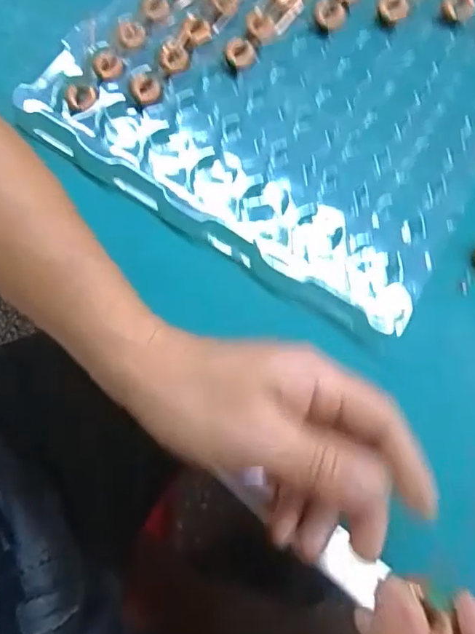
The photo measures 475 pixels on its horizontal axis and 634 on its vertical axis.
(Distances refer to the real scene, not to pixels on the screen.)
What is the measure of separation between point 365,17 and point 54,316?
308mm

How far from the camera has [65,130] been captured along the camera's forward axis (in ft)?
1.13

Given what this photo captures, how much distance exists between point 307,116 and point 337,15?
0.285 ft

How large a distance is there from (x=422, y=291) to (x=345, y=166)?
9.1 cm

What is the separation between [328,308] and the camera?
34.5 centimetres

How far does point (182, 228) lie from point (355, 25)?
203 mm

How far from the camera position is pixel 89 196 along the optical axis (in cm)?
36.5

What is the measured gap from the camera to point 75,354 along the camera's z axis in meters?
0.30

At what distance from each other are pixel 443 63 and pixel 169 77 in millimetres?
198

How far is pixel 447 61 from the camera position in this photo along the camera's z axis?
38.2cm

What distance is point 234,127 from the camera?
360 millimetres

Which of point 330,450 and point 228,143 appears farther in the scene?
point 228,143

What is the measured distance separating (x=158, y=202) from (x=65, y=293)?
0.10 metres

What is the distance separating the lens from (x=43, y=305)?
0.29 m

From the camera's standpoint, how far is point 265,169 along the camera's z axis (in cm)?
35.1

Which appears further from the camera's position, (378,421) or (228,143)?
(228,143)

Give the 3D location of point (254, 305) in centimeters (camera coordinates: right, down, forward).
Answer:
(0.9, -1.4, 36.0)

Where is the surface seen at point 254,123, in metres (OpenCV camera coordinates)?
(0.011, -0.137, 0.361)

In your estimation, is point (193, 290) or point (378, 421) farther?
point (193, 290)

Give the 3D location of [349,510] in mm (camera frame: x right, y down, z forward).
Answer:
(47, 78, 277)

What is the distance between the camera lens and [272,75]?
37.4 cm
